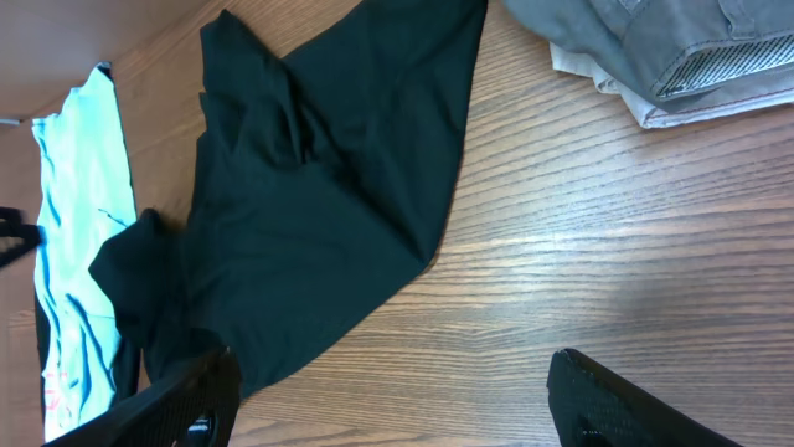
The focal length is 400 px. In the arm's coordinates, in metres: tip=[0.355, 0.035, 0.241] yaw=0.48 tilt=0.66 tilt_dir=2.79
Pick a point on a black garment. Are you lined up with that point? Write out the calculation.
Black garment: at (329, 154)
Where the gripper would land, going straight down: (541, 279)
Offset right in the picture ≈ -0.204 m
Offset up in the picture ≈ 0.117 m
Picture right, in the arm's axes = (cos(yaw), sin(yaw)) = (cos(0.48), sin(0.48)) = (0.887, 0.462)
Picture up, in the arm's axes = (-sin(yaw), cos(yaw)) = (-0.462, 0.887)
Move = offset right × picture right + offset up × picture up = -0.204 × (0.887, 0.462) + 0.117 × (-0.462, 0.887) = (-0.235, 0.010) m
Goal = tip + move = (0.355, 0.035) + (-0.235, 0.010) = (0.120, 0.045) m
Length of the move = √((-0.235)² + 0.010²) = 0.235 m
Lined up (within 0.02 m)? 0.235 ≥ 0.02, so no
